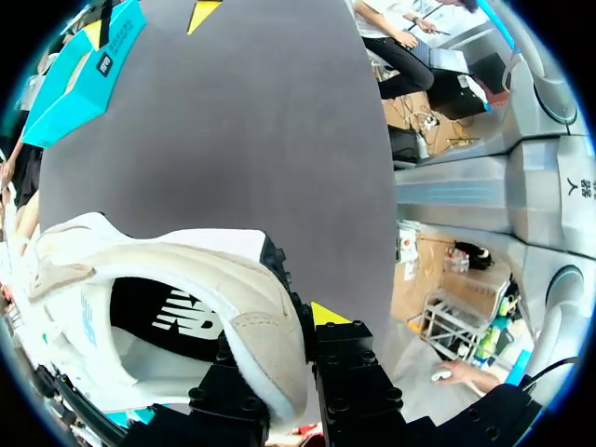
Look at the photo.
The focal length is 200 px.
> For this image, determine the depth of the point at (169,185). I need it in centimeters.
28.5 centimeters
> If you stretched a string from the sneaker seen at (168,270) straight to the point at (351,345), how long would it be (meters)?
0.084 meters
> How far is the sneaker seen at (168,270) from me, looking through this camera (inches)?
2.7 inches
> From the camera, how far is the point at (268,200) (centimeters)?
33.1 centimeters
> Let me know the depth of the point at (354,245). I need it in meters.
0.381 meters
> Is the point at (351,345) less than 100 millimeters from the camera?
yes
